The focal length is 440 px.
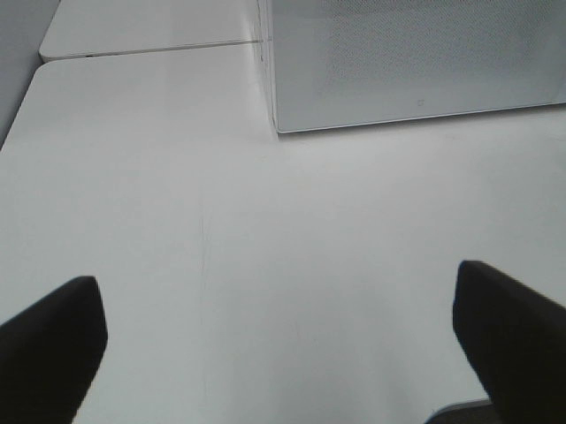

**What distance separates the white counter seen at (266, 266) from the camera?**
About 43.3 cm.

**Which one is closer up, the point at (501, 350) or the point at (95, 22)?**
Going with the point at (501, 350).

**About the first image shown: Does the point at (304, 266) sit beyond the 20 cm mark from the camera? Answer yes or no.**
yes

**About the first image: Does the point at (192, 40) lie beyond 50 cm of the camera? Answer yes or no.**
yes

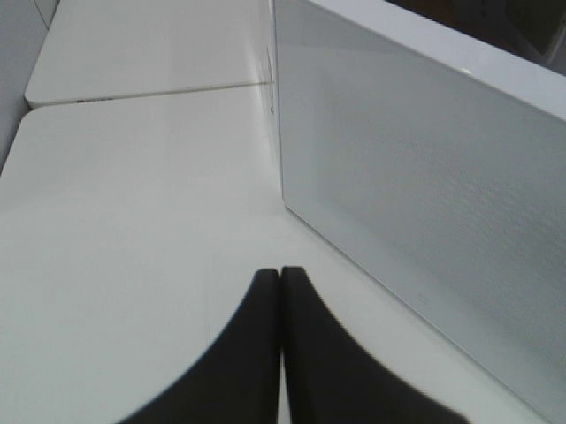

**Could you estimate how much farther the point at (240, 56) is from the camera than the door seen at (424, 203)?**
The gap is 41.1 cm.

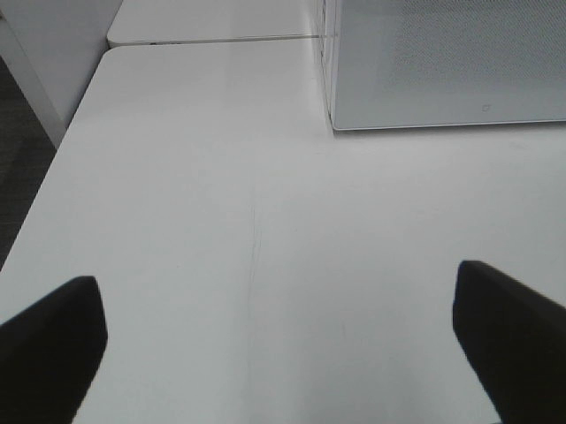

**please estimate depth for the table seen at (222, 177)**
50.9 cm.

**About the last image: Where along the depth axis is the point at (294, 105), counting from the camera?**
59.3 cm or so.

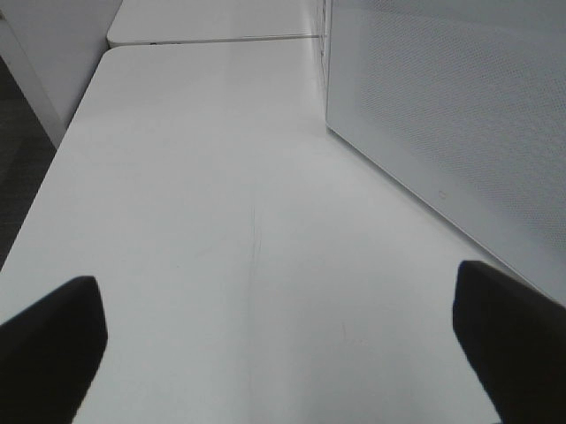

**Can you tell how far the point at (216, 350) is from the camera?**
37.0 cm from the camera.

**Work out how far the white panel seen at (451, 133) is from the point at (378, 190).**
11.4 cm

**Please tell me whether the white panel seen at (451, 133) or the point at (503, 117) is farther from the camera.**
The farther one is the white panel seen at (451, 133).

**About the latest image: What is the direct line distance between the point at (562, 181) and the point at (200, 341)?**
approx 31.0 cm

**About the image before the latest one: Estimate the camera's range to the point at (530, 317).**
Estimated at 9.0 cm.

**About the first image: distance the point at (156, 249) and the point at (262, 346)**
The distance is about 15.4 cm.

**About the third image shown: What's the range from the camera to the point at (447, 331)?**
Close to 37.0 cm.

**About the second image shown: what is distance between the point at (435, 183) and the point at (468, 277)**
Somewhere around 8.2 cm.

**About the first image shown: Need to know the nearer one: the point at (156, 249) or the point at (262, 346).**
The point at (262, 346), by the look of it.

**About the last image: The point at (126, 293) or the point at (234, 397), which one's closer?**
Going with the point at (234, 397).

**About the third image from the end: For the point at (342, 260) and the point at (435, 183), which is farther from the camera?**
My answer is the point at (342, 260).

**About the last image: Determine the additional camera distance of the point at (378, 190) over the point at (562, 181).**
I'd say 16.3 cm.

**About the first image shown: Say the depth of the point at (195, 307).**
It's roughly 40.6 cm from the lens.

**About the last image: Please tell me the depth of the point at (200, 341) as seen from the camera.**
That's 37.6 cm.

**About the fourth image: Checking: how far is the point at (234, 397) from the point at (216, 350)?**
approx 4.2 cm

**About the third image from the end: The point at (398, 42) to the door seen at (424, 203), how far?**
approx 11.6 cm

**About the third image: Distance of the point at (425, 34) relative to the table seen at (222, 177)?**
Roughly 26.3 cm.

